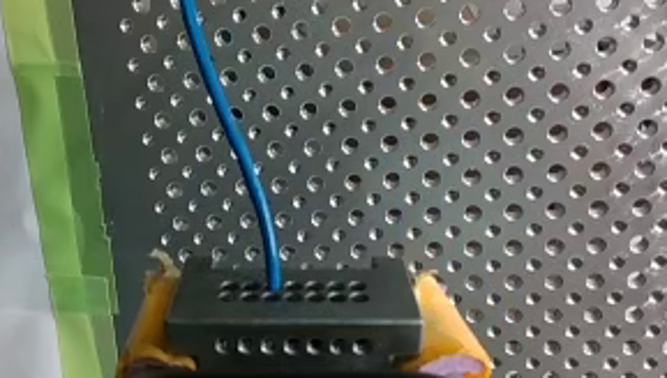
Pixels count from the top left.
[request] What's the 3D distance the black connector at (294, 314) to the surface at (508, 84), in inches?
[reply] My estimate is 10 inches.
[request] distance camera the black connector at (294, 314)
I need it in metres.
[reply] Close to 0.11 metres.
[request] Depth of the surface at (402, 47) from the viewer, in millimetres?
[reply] The camera is 344 millimetres from the surface at (402, 47).
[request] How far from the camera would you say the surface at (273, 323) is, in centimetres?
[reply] 11 centimetres or so.
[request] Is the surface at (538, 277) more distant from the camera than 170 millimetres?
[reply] Yes
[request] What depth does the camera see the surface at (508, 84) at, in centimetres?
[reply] Roughly 34 centimetres.
